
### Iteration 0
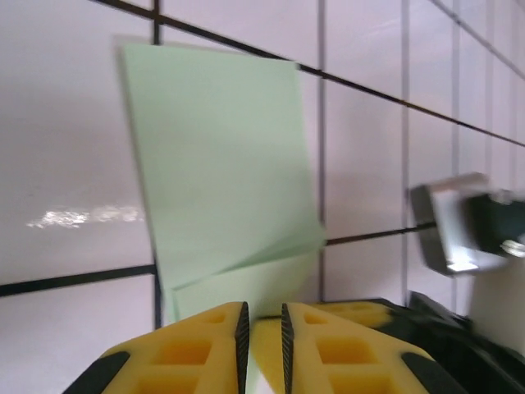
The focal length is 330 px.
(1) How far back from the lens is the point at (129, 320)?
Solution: ~0.123 m
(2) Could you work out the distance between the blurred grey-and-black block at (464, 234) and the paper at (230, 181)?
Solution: ~0.101 m
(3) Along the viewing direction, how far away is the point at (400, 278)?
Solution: ~0.252 m

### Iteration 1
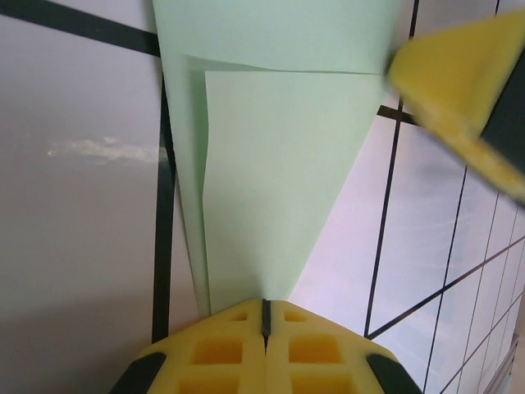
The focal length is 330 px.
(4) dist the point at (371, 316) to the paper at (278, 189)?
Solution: ~0.092 m
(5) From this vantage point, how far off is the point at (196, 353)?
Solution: ~0.069 m
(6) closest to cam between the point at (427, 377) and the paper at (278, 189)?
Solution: the paper at (278, 189)
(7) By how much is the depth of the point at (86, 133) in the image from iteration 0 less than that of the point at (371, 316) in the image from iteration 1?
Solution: 0.035 m
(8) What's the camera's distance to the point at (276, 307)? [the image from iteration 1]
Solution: ~0.085 m
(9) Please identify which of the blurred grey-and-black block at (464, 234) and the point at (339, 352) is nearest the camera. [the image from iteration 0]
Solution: the point at (339, 352)
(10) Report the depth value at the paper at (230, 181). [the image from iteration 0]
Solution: ~0.152 m
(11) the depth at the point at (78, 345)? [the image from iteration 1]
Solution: ~0.063 m
